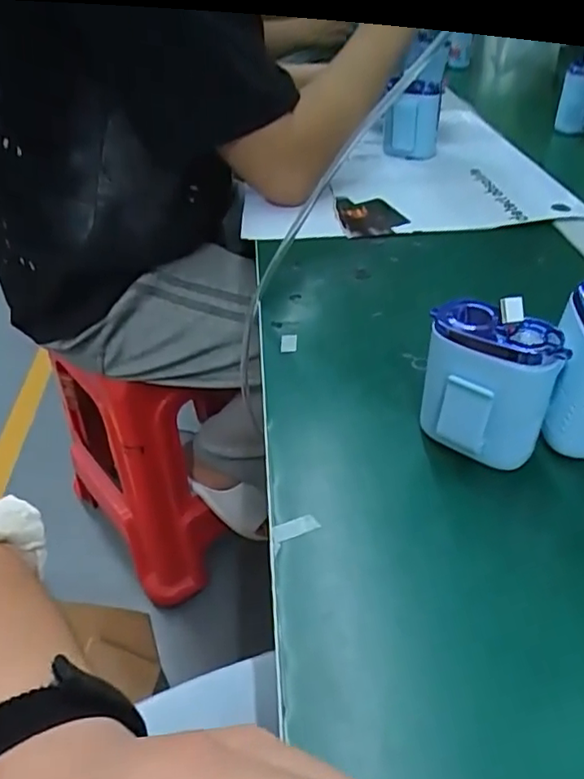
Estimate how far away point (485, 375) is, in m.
0.307
